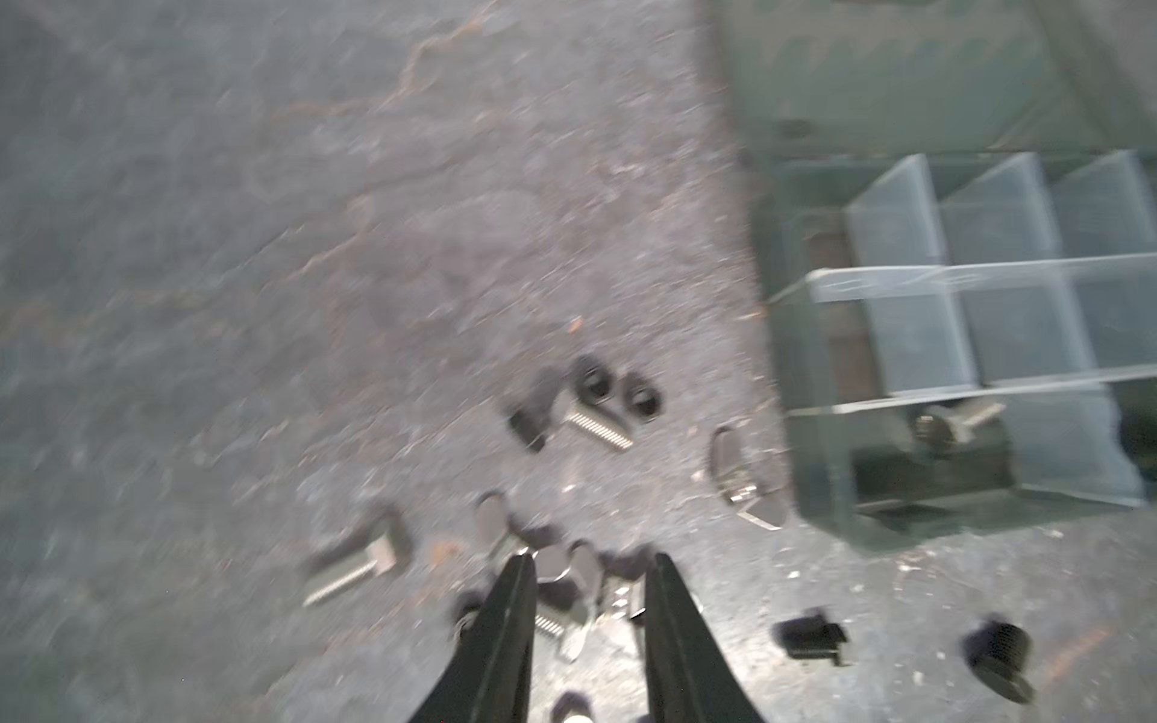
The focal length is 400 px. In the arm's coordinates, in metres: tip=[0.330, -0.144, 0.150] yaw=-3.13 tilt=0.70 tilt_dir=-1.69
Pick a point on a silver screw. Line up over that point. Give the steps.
Silver screw: pixel (572, 413)
Spot straight below the gripper: (554, 505)
Error right in the image ≈ 0.009 m
Error up in the image ≈ 0.047 m
Image right, in the arm's axes = (cos(yaw), sin(yaw)) = (cos(-3.13), sin(-3.13)) = (-1.000, -0.012)
Image up, in the arm's axes = (-sin(yaw), cos(yaw)) = (0.012, -1.000)
Move = error right * image right + error up * image up = 0.009 * (-1.000, -0.012) + 0.047 * (0.012, -1.000) = (-0.008, -0.047) m
Target = tip + move = (0.330, -0.144) + (-0.008, -0.047) = (0.322, -0.191) m
Length of the move = sqrt((-0.008)^2 + (-0.047)^2) = 0.048 m
Lined up to begin with (within 0.02 m)? 0.048 >= 0.02, so no
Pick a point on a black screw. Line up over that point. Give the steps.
Black screw: pixel (998, 666)
Spot straight below the gripper: (554, 505)
Error right in the image ≈ 0.246 m
Error up in the image ≈ -0.083 m
Image right, in the arm's axes = (cos(yaw), sin(yaw)) = (cos(-3.13), sin(-3.13)) = (-1.000, -0.012)
Image up, in the arm's axes = (-sin(yaw), cos(yaw)) = (0.012, -1.000)
Move = error right * image right + error up * image up = 0.246 * (-1.000, -0.012) + (-0.083) * (0.012, -1.000) = (-0.247, 0.080) m
Target = tip + move = (0.330, -0.144) + (-0.247, 0.080) = (0.083, -0.064) m
Length of the move = sqrt((-0.247)^2 + 0.080^2) = 0.260 m
Lined up to begin with (within 0.02 m)? 0.260 >= 0.02, so no
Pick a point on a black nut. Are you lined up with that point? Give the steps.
Black nut: pixel (640, 395)
Spot straight below the gripper: (554, 505)
Error right in the image ≈ 0.050 m
Error up in the image ≈ 0.057 m
Image right, in the arm's axes = (cos(yaw), sin(yaw)) = (cos(-3.13), sin(-3.13)) = (-1.000, -0.012)
Image up, in the arm's axes = (-sin(yaw), cos(yaw)) = (0.012, -1.000)
Move = error right * image right + error up * image up = 0.050 * (-1.000, -0.012) + 0.057 * (0.012, -1.000) = (-0.049, -0.058) m
Target = tip + move = (0.330, -0.144) + (-0.049, -0.058) = (0.281, -0.202) m
Length of the move = sqrt((-0.049)^2 + (-0.058)^2) = 0.076 m
Lined up (within 0.02 m)? 0.076 >= 0.02, so no
